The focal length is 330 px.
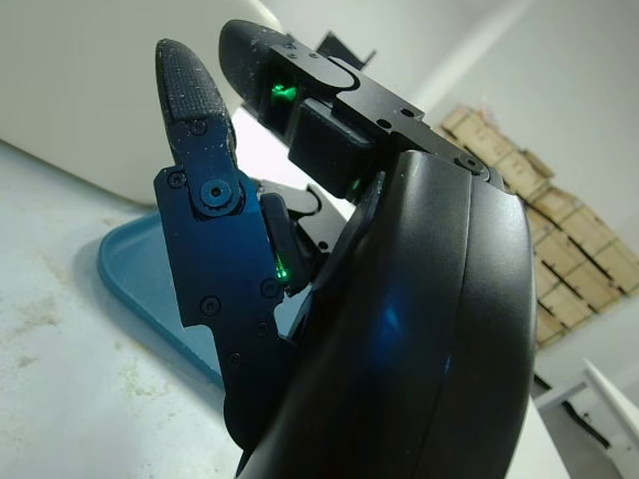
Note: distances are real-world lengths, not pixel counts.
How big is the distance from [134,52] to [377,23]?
3553 millimetres

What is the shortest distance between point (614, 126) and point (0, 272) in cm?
371.0

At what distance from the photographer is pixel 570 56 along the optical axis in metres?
2.689

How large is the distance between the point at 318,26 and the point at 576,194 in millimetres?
2821

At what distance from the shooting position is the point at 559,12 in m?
2.652

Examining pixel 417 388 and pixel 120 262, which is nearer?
pixel 417 388

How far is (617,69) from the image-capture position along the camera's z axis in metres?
2.624

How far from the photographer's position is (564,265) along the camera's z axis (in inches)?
119.26

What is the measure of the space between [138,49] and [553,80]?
11.387 feet

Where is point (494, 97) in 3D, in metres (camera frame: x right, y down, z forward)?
(1.505, -1.229, 2.903)

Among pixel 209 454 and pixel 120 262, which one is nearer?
pixel 209 454

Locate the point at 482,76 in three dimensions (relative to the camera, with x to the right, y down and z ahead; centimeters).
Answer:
(140.7, -141.6, 290.2)

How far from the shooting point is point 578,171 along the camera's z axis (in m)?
2.846

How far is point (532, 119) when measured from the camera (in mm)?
2855

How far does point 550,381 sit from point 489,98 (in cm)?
267.8

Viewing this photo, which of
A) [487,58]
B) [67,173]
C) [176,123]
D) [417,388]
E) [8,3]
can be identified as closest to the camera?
[417,388]

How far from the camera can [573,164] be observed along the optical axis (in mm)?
2850

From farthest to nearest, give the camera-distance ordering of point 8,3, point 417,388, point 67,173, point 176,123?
point 67,173
point 8,3
point 176,123
point 417,388

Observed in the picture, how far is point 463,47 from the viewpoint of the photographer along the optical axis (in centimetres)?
295.0

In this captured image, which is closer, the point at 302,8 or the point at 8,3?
the point at 8,3

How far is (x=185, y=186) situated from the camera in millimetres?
73

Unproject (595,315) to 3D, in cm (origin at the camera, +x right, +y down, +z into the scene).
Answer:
(243.4, 66.9, 306.1)

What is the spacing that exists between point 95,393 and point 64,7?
0.209 meters
